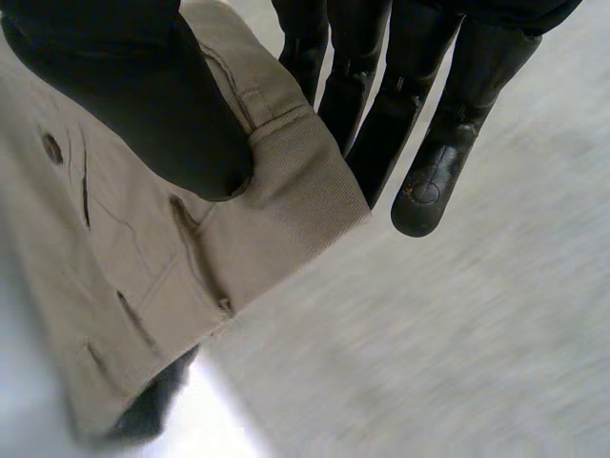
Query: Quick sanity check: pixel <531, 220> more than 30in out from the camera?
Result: No.
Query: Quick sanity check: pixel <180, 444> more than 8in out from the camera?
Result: Yes.
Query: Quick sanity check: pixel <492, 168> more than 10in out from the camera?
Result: Yes.
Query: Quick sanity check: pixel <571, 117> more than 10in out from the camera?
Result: Yes.
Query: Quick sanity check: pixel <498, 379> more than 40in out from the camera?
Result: No.
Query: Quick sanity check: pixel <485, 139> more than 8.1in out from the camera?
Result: Yes.
